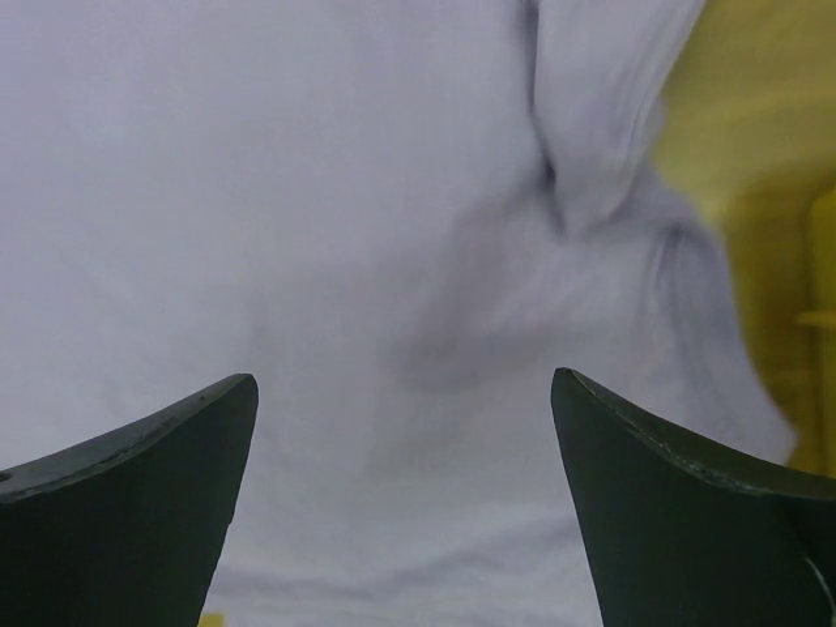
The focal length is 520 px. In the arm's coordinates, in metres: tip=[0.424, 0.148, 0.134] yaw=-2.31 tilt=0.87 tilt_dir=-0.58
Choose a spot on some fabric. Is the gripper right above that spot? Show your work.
Fabric: pixel (306, 196)
Spot straight below the gripper: (451, 353)
Offset right in the picture ≈ -0.071 m
Offset up in the picture ≈ 0.078 m
Picture right, in the arm's axes = (cos(yaw), sin(yaw)) = (cos(-2.31), sin(-2.31)) = (-0.674, -0.739)
Picture up, in the arm's axes = (-sin(yaw), cos(yaw)) = (0.739, -0.674)
Move = offset right × picture right + offset up × picture up = -0.071 × (-0.674, -0.739) + 0.078 × (0.739, -0.674) = (0.105, 0.000) m
Target = tip + move = (0.424, 0.148) + (0.105, 0.000) = (0.529, 0.148) m
Distance to move = √(0.105² + 0.000²) = 0.105 m
Lined up (within 0.02 m)? 0.105 ≥ 0.02, so no
